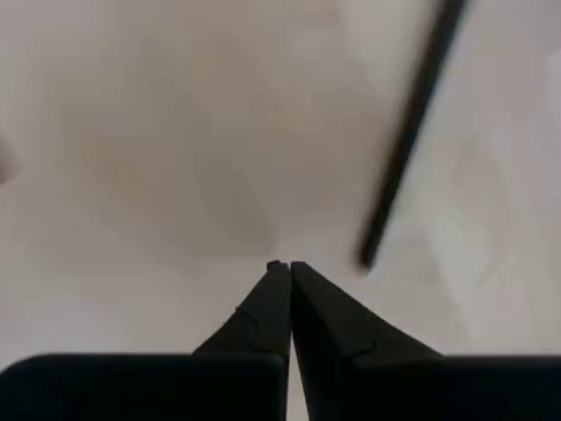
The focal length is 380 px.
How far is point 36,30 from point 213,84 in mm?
45

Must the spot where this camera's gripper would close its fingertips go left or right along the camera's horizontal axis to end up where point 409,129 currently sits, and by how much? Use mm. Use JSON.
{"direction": "right", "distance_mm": 37}

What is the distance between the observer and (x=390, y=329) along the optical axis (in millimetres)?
68

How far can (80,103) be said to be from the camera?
9.5cm

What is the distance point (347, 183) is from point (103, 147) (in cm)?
7.3

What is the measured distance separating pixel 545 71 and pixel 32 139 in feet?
0.49

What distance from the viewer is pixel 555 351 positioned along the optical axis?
16.7 centimetres

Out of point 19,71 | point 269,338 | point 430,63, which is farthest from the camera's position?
point 430,63

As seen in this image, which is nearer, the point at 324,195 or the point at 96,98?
the point at 96,98

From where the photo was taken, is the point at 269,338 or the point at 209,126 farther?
the point at 209,126

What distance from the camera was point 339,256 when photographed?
0.423 ft

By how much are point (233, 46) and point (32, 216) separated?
0.07m

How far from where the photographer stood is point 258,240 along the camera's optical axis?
0.395ft

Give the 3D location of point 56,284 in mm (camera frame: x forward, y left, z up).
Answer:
(113, 70, -23)

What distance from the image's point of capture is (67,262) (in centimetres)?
11.1

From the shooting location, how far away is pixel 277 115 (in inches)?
4.22

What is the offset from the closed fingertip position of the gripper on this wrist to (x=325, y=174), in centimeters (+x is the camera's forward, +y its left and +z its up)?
(0.7, -1.2, 3.0)

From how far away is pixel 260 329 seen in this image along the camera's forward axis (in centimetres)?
6.5

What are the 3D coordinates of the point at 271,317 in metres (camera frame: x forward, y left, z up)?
(0.070, 0.002, -0.020)

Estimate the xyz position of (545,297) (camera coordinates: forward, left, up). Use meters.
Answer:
(0.154, -0.103, -0.034)

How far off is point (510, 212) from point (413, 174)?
41mm

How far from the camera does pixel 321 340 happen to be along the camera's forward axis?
0.07m

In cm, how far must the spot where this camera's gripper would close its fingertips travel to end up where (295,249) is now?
1.6

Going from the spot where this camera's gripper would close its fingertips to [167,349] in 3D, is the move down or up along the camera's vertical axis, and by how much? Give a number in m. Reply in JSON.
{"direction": "down", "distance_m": 0.030}

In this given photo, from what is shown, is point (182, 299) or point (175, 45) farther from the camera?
point (182, 299)

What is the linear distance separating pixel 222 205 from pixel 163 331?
50mm

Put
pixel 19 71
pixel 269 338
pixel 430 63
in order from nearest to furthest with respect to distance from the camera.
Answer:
pixel 269 338 → pixel 19 71 → pixel 430 63
